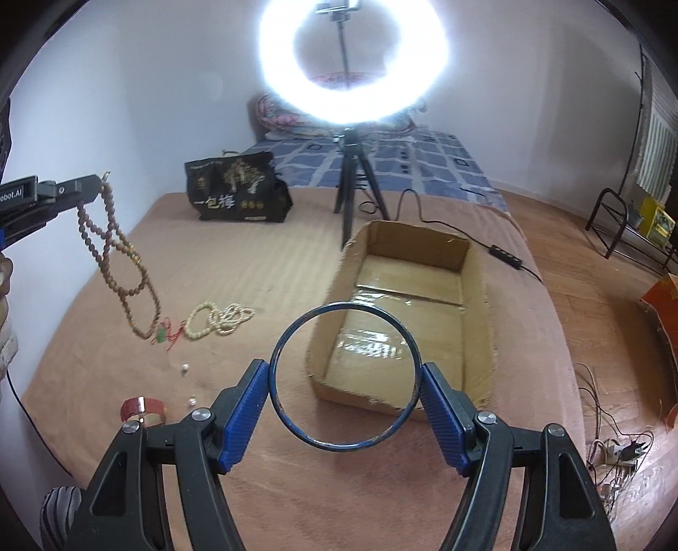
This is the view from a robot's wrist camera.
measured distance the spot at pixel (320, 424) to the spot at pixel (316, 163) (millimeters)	769
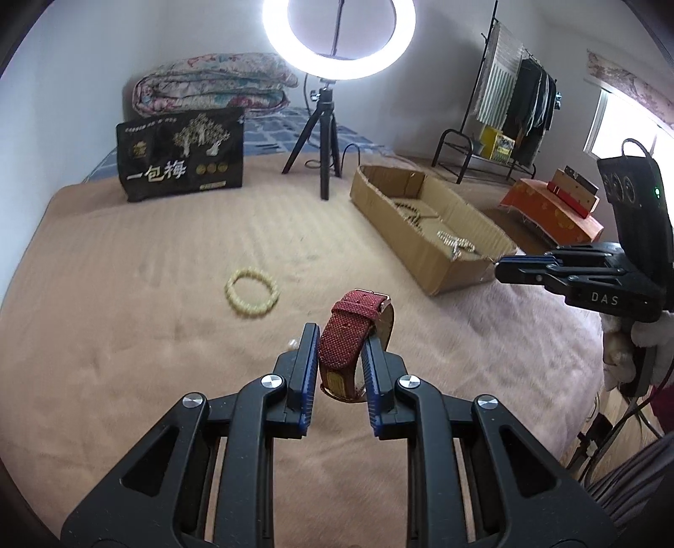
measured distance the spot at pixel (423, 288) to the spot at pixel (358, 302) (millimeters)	213
